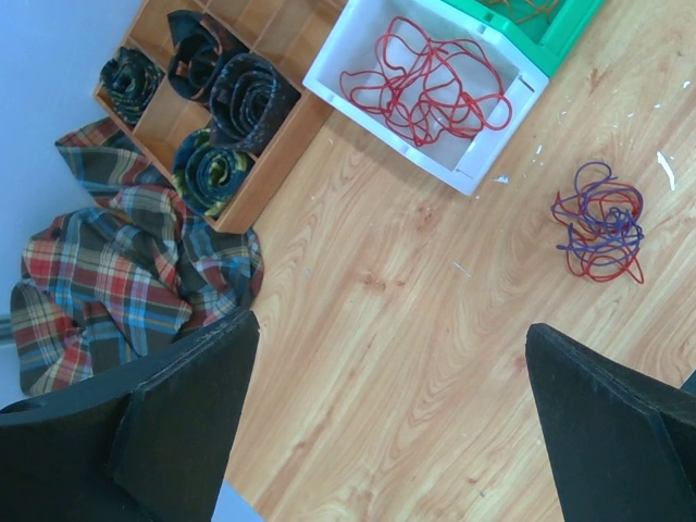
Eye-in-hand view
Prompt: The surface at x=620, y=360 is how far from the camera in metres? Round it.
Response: 0.39

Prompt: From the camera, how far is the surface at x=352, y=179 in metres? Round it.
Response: 0.51

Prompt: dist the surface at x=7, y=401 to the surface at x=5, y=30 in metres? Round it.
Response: 0.43

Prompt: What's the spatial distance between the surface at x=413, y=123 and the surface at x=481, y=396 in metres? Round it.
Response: 0.28

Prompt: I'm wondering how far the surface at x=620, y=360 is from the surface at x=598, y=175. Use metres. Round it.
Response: 0.16

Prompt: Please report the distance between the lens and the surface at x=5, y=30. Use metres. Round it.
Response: 0.51

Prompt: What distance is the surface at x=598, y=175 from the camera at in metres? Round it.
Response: 0.39

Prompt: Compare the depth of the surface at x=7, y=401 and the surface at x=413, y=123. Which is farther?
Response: surface at x=7, y=401

